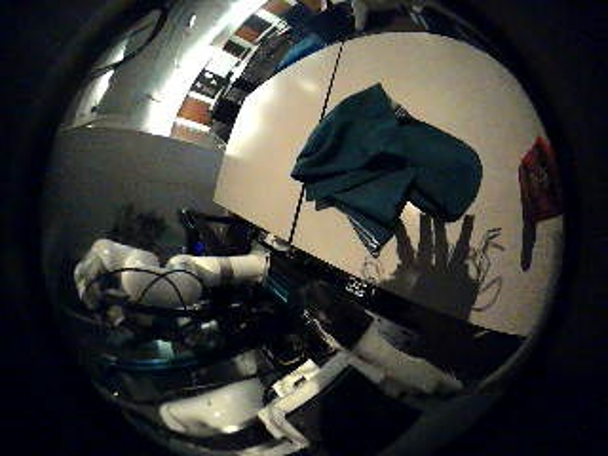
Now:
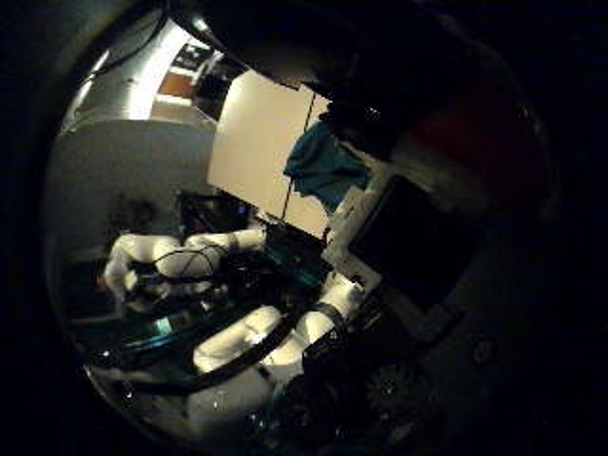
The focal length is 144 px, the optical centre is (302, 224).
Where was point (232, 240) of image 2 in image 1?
[225, 266]
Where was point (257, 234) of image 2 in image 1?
[259, 262]
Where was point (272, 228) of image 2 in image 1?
[279, 256]
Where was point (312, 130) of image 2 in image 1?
[331, 114]
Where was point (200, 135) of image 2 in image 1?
[216, 158]
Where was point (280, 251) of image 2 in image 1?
[285, 285]
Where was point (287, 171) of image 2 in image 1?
[295, 174]
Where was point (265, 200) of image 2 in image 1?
[269, 218]
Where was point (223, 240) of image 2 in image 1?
[211, 265]
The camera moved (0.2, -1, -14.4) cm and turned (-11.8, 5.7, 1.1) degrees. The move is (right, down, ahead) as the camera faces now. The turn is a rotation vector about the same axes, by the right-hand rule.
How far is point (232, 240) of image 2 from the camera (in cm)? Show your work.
In image 1: (225, 266)
Lens distortion: too large to triangulate
Depth ≈ 53.9 cm
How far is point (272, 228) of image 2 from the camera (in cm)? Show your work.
In image 1: (279, 256)
Lens distortion: small
With the camera's turn undone = (279, 256) rotated by (11.8, -5.7, -1.1) degrees = (265, 227)
Disparity in x = 265 − 272 = -7 px, too small to triangulate
Depth ≈ 62.3 cm
